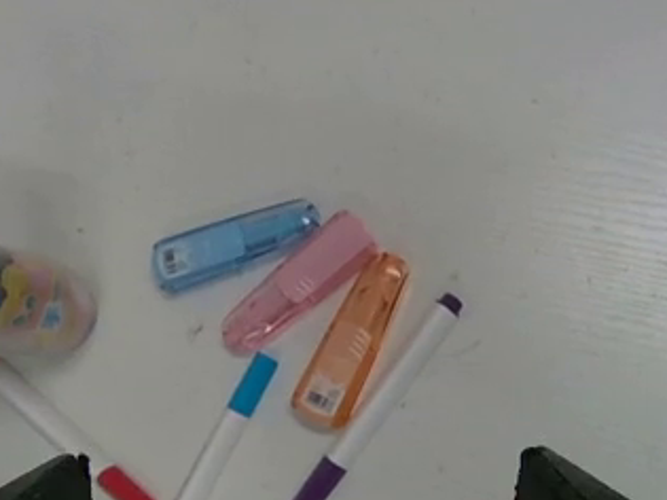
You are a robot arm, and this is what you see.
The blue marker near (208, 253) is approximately 25 mm in width.
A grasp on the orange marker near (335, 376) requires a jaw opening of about 25 mm.
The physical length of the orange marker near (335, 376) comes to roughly 85 mm.
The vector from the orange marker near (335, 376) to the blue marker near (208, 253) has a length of 88 mm.
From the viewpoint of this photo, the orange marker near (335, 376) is 380 mm away.
